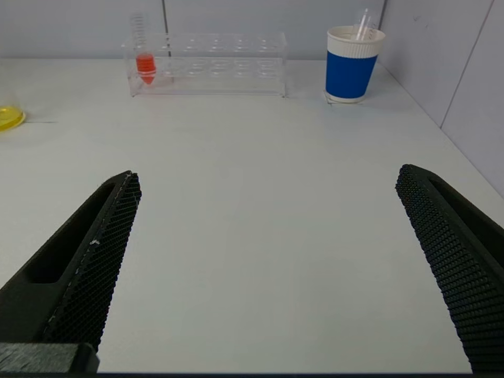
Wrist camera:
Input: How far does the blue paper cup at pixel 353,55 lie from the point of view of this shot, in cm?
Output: About 45.2 centimetres from the camera.
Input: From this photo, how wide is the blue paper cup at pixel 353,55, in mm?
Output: About 64 millimetres, judging by the image.
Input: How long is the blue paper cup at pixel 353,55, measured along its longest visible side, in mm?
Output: 111 millimetres, roughly.
